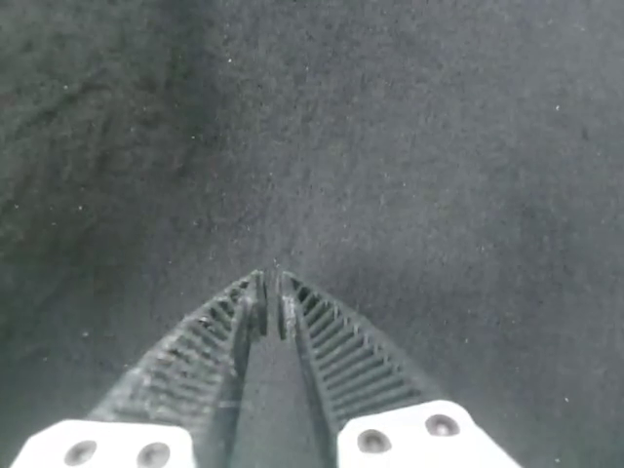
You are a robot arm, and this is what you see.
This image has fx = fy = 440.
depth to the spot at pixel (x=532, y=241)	7.2 in
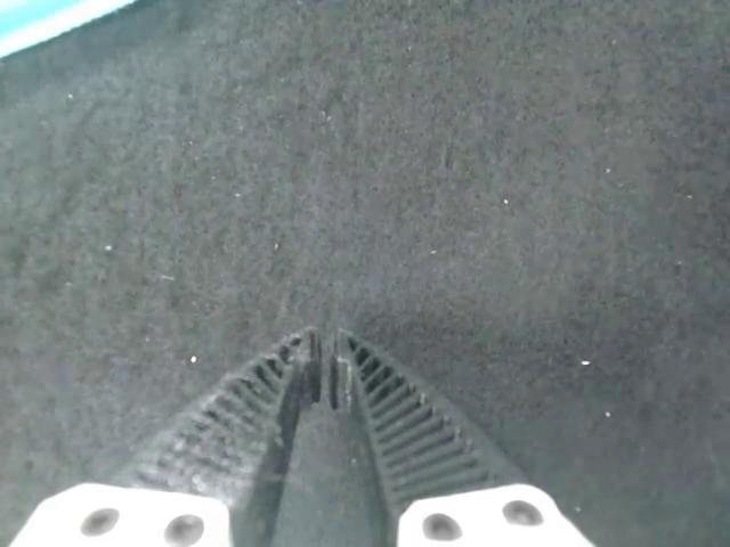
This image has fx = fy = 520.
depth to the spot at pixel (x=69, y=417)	6.0 in
